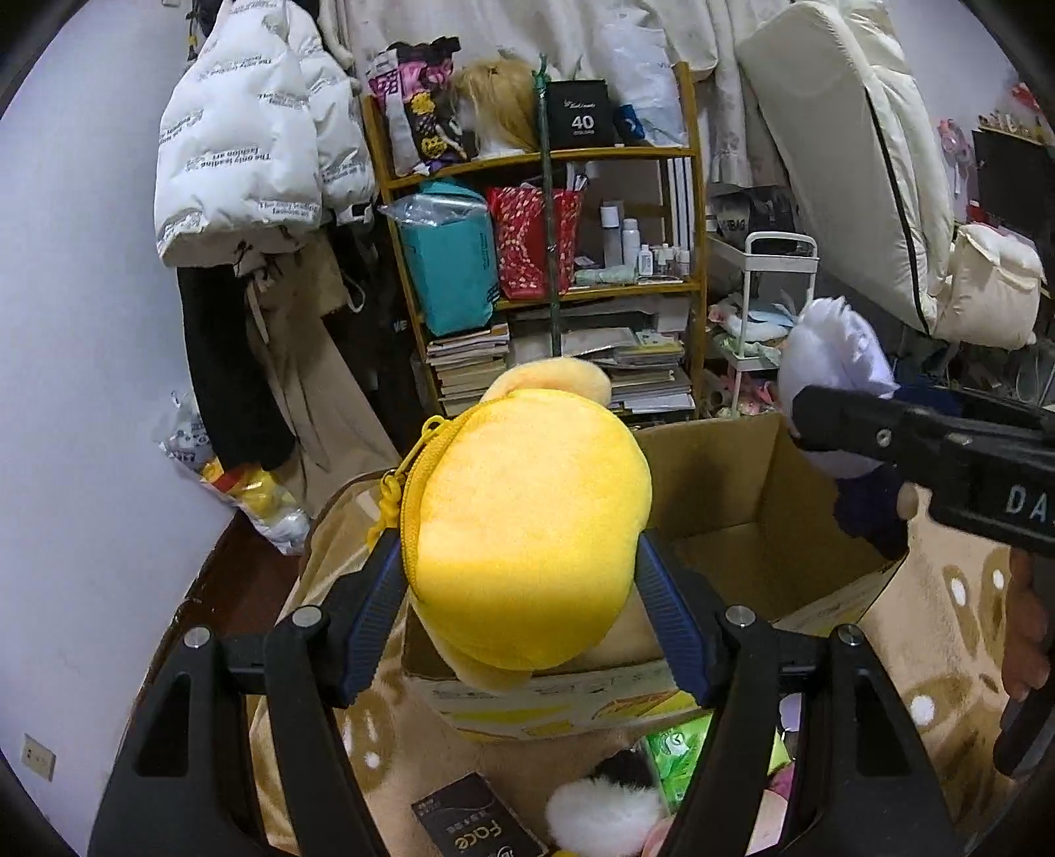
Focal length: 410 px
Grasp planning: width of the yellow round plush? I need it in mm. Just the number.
60

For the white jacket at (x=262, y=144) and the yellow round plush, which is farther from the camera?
white jacket

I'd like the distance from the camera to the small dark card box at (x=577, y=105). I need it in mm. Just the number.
642

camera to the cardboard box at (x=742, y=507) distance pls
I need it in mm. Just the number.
284

